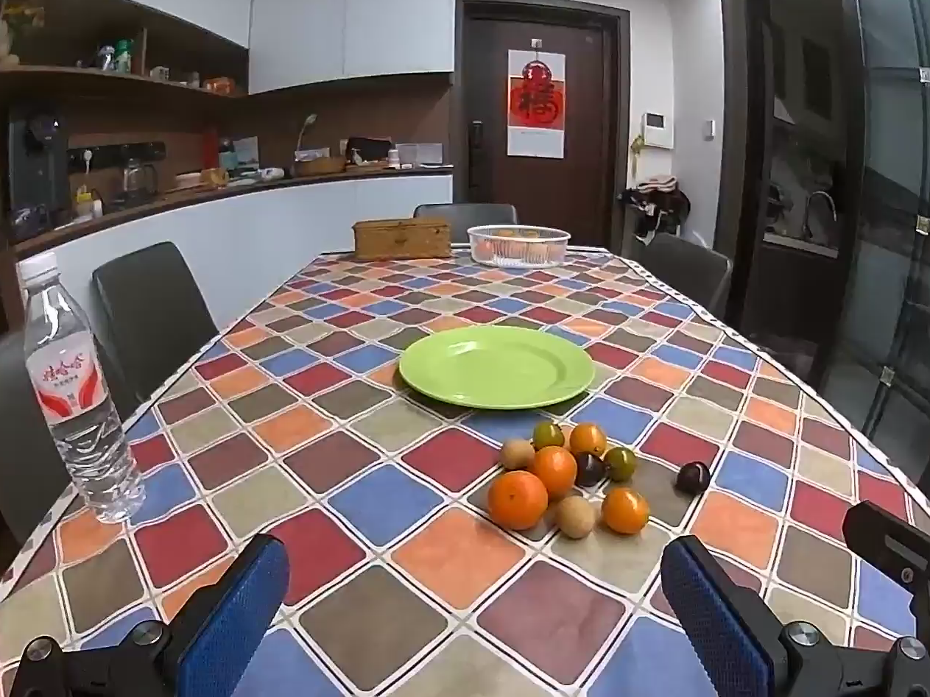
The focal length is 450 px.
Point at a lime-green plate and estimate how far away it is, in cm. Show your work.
Location: (481, 366)
Edge pixels: (399, 363), (594, 371)
Size in the image = √((594 - 399)² + (371 - 363)²) = 195 px
Actual size ≈ 21.9 cm
Depth = focal length × actual size / size in the image = 450 × 21.9 / 195 = 50.5 cm
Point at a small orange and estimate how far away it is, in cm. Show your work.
Location: (518, 499)
Edge pixels: (518, 470), (518, 530)
Size in the image = 530 - 470 = 60 px
Actual size ≈ 4.1 cm
Depth = focal length × actual size / size in the image = 450 × 4.1 / 60 = 30.7 cm
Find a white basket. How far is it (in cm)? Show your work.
Location: (506, 246)
Edge pixels: (470, 246), (566, 246)
Size in the image = 566 - 470 = 96 px
Actual size ≈ 23.5 cm
Depth = focal length × actual size / size in the image = 450 × 23.5 / 96 = 110.2 cm
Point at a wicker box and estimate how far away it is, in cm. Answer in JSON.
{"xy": [384, 236], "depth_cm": 109.4}
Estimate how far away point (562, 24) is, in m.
1.892
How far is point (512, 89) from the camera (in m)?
2.107
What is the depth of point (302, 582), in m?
0.261
